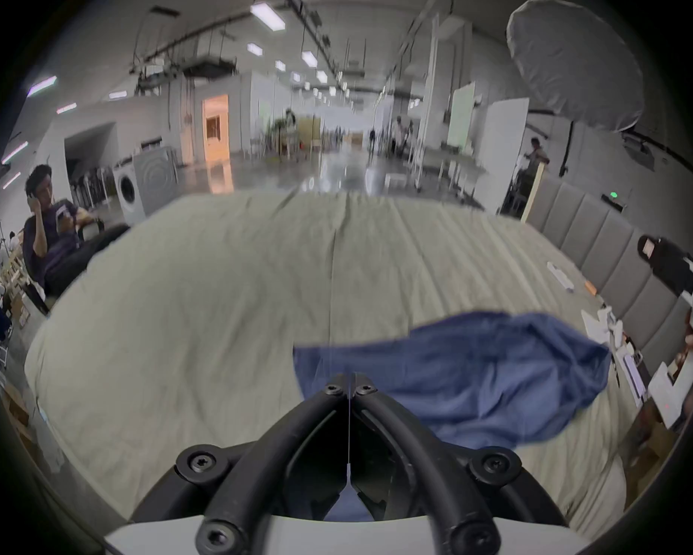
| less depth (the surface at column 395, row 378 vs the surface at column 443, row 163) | The surface at column 395, row 378. |
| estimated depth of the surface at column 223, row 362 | 28.1 cm. |
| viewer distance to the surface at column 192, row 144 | 492.2 cm. |
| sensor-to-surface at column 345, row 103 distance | 522.9 cm. |
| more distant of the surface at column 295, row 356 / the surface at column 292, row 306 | The surface at column 292, row 306. |
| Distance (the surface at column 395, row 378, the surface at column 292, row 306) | 22.3 cm. |
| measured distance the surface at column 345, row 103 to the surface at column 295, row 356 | 740.2 cm. |
